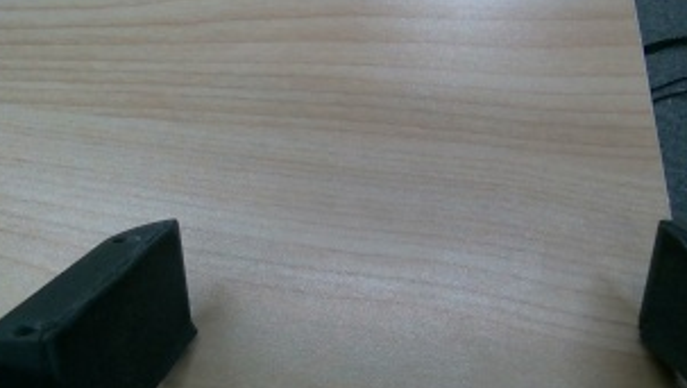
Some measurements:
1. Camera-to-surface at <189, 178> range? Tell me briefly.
Roughly 11.8 cm.
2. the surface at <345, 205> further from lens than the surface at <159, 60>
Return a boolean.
false
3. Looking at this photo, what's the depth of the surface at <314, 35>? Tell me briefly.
Somewhere near 13.8 cm.
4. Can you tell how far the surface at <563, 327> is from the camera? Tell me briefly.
About 9.6 cm from the camera.
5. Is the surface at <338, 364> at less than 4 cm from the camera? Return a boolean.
false
